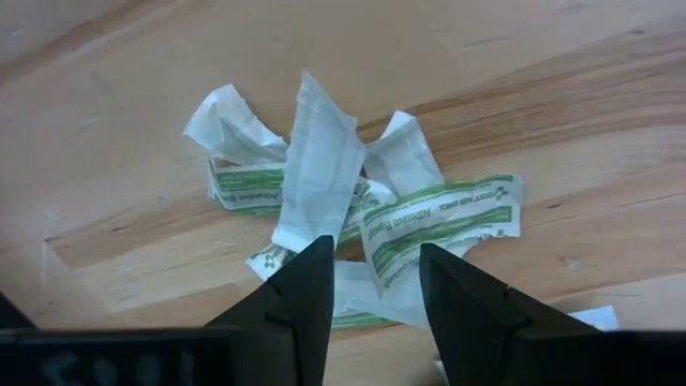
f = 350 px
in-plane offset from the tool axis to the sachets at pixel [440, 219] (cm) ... 2.1 right / 1.0 up
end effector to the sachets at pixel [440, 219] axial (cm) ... 0.7
